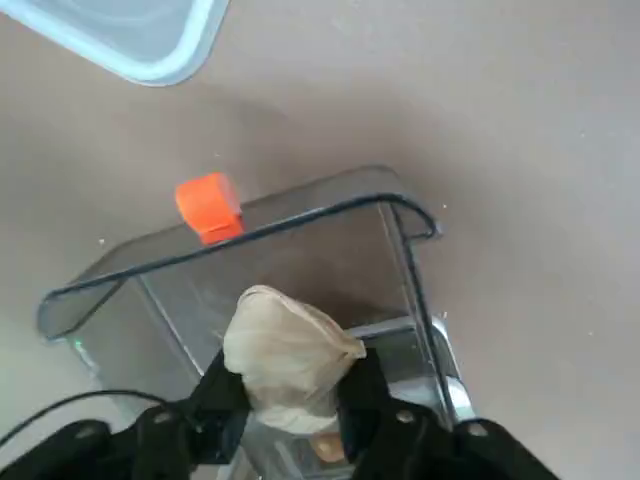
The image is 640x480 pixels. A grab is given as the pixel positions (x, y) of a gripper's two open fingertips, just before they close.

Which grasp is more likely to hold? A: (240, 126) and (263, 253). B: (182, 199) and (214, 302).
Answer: A

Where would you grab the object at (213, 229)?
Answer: [[240, 129], [267, 250]]

